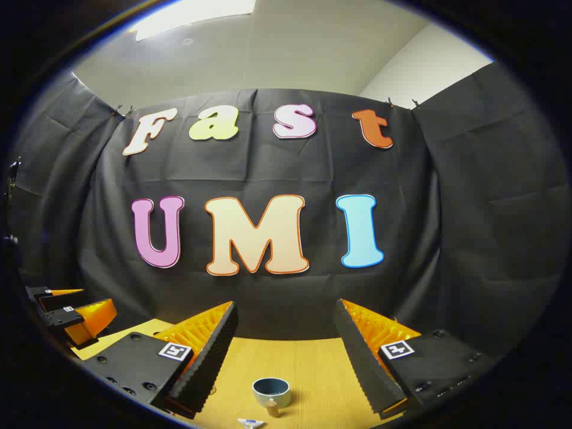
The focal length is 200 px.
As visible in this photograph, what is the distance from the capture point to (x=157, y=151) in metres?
0.659

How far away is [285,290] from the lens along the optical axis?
61.3 centimetres

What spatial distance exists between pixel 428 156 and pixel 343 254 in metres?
0.703

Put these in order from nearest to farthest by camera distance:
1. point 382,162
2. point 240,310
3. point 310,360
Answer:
point 310,360 → point 240,310 → point 382,162

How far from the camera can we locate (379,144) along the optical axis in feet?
2.432

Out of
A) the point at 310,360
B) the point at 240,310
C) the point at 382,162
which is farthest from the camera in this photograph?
the point at 382,162

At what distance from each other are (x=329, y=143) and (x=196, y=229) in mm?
643

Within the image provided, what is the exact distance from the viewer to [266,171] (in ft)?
2.260

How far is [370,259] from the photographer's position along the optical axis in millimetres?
620

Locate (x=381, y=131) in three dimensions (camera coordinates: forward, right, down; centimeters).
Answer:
(77.3, 46.6, -46.3)

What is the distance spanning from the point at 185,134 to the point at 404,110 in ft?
3.835

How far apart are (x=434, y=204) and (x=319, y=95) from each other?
0.793m

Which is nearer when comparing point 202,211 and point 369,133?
point 202,211

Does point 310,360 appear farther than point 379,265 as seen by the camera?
No

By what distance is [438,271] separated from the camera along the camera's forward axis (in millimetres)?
582

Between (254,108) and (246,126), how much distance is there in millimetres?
133

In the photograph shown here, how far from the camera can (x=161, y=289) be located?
0.603 m

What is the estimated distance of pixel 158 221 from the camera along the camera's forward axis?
629 millimetres

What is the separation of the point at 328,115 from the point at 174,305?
1145 mm

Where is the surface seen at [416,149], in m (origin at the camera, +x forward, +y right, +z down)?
(0.731, 0.638, -0.371)

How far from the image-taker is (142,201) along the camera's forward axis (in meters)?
0.627

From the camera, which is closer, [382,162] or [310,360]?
[310,360]

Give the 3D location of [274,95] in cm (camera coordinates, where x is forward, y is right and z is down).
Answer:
(75.0, -5.5, -64.6)
